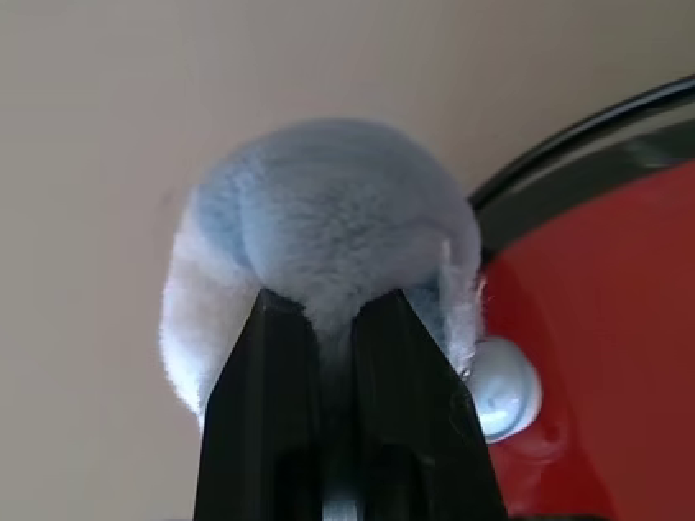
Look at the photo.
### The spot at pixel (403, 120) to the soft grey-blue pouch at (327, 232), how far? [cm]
~11.0 cm

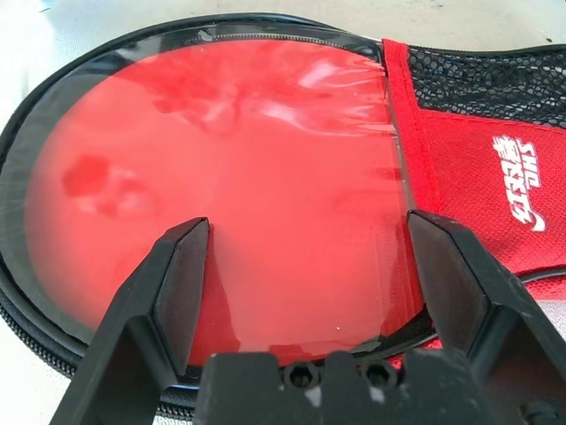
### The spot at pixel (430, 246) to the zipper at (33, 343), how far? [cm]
~13.2 cm

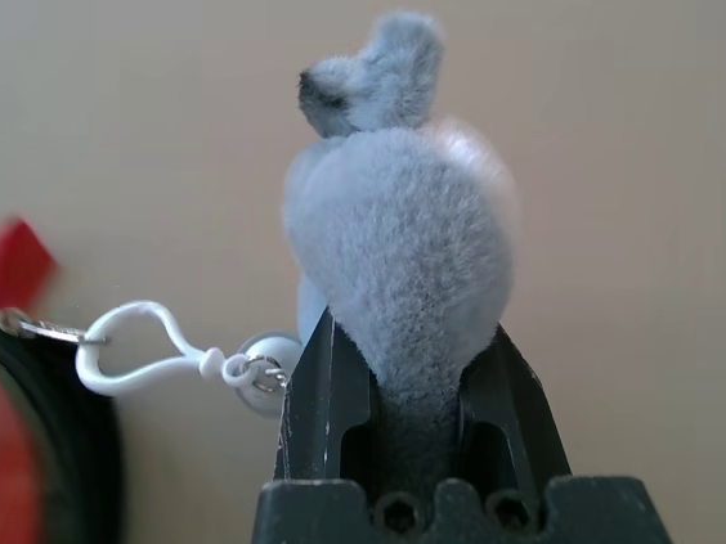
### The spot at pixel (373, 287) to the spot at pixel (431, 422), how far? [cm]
~2.7 cm

